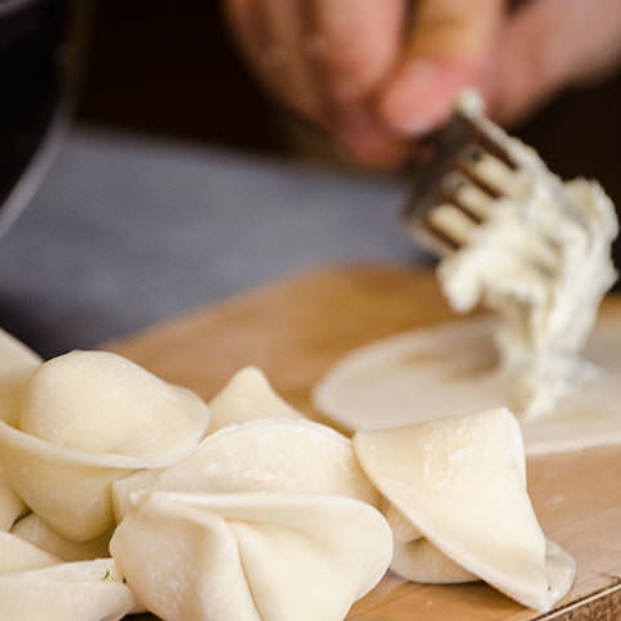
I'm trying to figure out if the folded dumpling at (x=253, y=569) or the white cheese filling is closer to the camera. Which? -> folded dumpling
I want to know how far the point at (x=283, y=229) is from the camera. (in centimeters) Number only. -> 66.4
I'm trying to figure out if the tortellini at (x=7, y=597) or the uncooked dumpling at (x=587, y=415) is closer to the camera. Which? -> tortellini
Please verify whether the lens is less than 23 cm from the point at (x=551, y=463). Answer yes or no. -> no
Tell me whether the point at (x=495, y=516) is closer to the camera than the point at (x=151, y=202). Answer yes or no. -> yes
